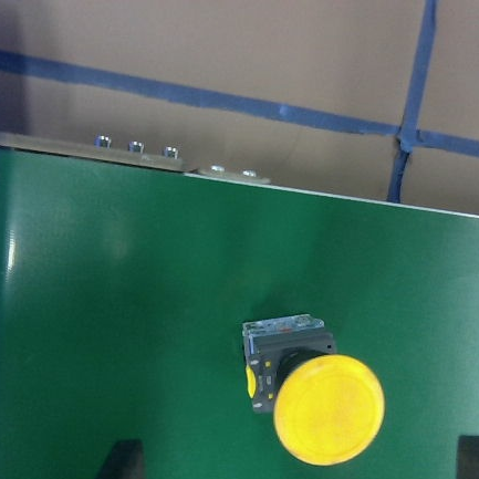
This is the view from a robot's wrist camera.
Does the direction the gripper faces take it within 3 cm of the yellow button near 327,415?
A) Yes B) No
A
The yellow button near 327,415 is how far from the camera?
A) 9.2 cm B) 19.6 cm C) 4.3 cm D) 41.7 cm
B
